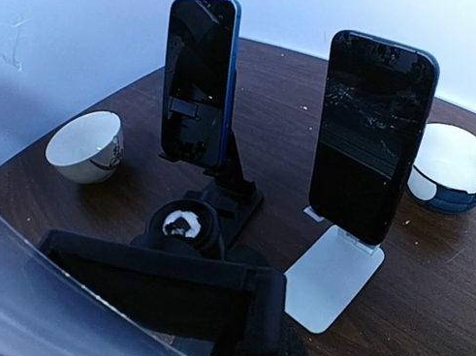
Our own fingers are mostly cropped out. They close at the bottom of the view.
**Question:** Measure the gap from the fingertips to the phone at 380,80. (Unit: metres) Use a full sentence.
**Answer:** Measured from the fingertips, the phone at 380,80 is 0.154 metres away.

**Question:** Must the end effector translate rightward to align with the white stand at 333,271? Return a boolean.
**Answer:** True

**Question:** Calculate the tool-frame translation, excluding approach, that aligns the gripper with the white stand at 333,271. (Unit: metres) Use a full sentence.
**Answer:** The in-plane displacement from the gripper axis to the white stand at 333,271 amounts to 0.072 metres right and 0.125 metres down.

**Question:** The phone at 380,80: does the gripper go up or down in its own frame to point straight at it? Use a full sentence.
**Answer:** To aim directly at the phone at 380,80, the end effector must shift, in its own frame, up.

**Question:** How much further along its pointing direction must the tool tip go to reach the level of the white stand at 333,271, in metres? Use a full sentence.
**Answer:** Counting only the direction the gripper points, the white stand at 333,271 is ahead of the jaw tips by 0.167 metres.

